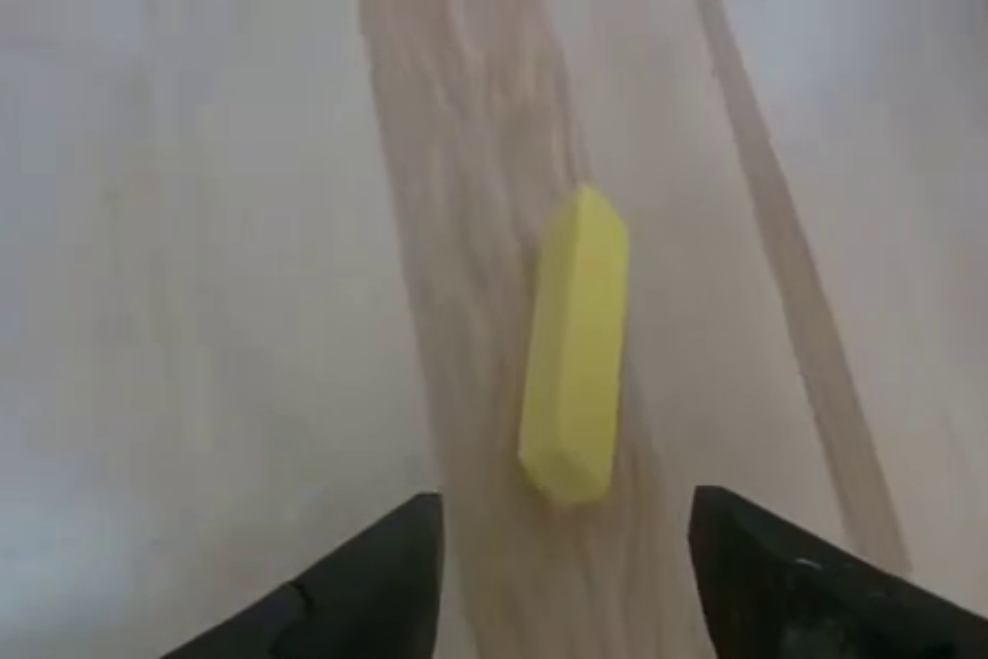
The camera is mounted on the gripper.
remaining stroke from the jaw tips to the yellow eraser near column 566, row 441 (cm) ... 2.3
